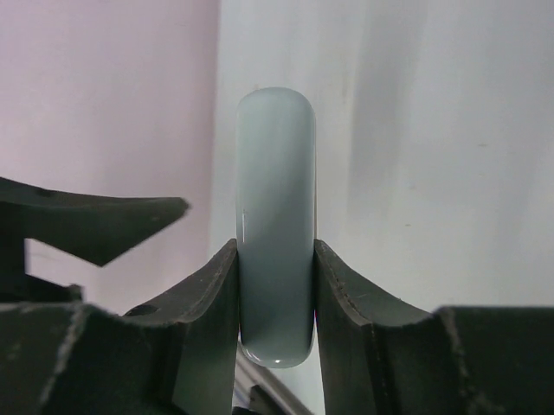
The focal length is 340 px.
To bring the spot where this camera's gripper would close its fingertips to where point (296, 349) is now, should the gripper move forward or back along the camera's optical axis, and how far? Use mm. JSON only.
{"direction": "back", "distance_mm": 18}

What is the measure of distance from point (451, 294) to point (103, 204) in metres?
0.226

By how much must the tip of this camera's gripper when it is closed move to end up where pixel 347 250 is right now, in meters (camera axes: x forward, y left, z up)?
(0.140, -0.062, -0.022)

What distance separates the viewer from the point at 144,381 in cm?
5.0

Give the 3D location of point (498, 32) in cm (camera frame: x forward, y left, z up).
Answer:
(18.9, -12.6, 9.7)

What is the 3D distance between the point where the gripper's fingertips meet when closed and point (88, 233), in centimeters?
12.6

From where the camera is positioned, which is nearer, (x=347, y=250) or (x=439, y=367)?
(x=439, y=367)

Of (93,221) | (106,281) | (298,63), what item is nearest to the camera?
(93,221)

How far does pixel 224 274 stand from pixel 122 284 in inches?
18.36

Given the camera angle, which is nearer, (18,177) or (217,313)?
(217,313)

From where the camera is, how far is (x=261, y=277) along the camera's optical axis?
0.128 m

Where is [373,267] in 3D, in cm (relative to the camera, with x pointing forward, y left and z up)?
(26.7, -7.7, -5.0)

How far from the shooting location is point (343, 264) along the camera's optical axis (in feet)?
0.360

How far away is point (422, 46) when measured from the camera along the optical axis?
22.6 centimetres

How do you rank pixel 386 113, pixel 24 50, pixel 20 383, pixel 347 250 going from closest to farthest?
pixel 20 383
pixel 386 113
pixel 347 250
pixel 24 50

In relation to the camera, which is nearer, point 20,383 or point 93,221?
point 20,383

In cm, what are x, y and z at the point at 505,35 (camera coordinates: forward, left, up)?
(18.6, -12.8, 9.5)

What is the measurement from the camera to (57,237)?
197mm

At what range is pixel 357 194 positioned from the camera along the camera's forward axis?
0.278 m

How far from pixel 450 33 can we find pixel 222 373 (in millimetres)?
231

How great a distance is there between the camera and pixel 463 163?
207mm

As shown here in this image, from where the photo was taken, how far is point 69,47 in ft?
1.332

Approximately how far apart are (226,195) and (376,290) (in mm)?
395

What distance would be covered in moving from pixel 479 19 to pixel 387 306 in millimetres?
203

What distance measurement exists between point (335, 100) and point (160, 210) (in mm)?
175

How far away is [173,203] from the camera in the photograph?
0.224m

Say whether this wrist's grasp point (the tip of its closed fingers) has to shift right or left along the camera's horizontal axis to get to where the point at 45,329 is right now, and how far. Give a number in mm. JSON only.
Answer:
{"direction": "left", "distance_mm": 21}
